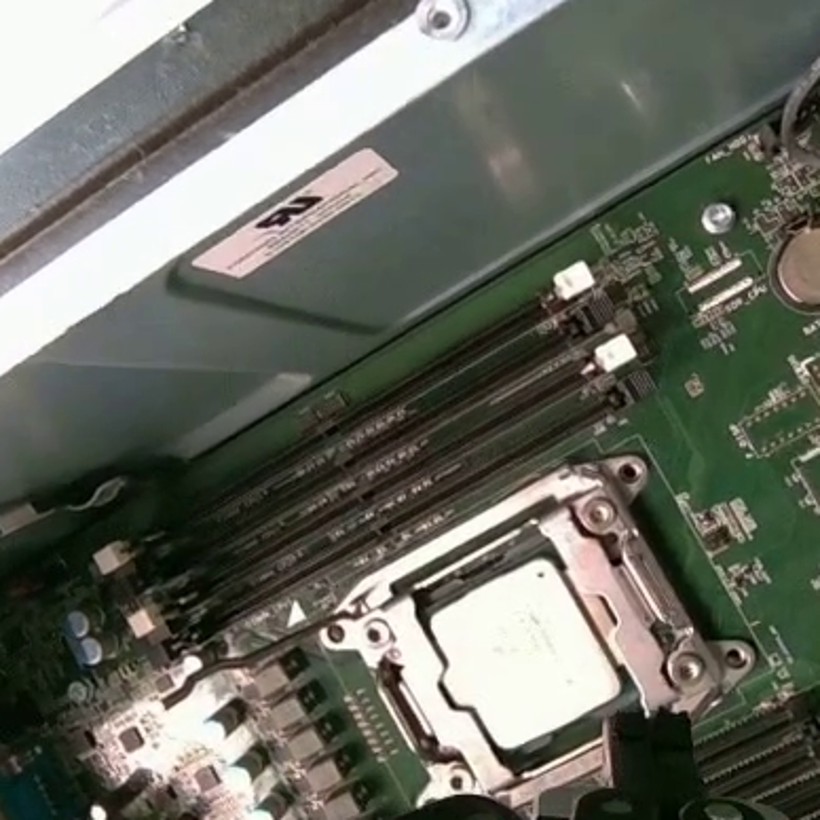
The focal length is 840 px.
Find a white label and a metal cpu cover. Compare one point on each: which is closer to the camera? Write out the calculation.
White label: pixel (265, 237), depth ≈ 12.0 cm
Metal cpu cover: pixel (537, 618), depth ≈ 21.9 cm
Depths: 12.0 < 21.9
Closer: white label
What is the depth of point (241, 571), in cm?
23.9
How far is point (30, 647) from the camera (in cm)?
25.5
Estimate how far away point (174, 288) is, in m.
0.119
